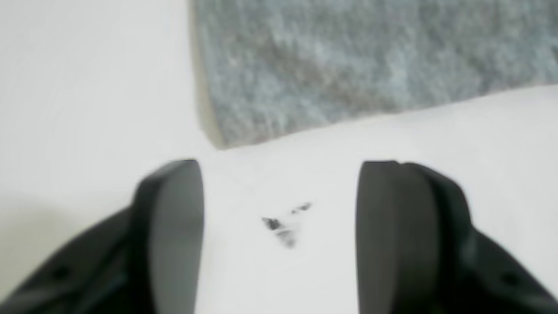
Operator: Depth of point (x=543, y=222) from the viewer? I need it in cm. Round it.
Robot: 16
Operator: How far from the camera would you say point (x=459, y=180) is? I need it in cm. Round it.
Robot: 17
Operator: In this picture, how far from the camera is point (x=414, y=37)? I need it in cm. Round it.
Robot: 18
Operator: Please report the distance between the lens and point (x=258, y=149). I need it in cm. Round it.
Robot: 19
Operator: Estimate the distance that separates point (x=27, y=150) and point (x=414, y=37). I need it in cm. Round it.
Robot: 16
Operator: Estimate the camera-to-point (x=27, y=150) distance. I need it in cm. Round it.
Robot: 21
